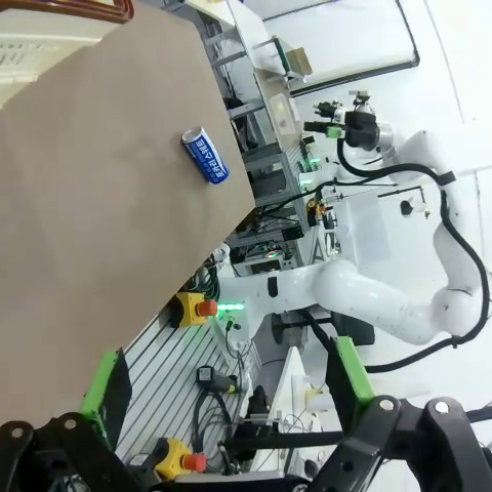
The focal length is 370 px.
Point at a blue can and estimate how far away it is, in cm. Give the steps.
Pixel: (200, 148)
Edge pixels: (189, 130), (221, 181)
Apparent size = sqrt((221 - 189)^2 + (181 - 130)^2) = 60 px
Actual size ≈ 13.3 cm
Depth = focal length * actual size / apparent size = 370 * 13.3 / 60 = 82.0 cm
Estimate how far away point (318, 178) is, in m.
2.572
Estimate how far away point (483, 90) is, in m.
2.974
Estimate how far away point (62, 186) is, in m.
0.443
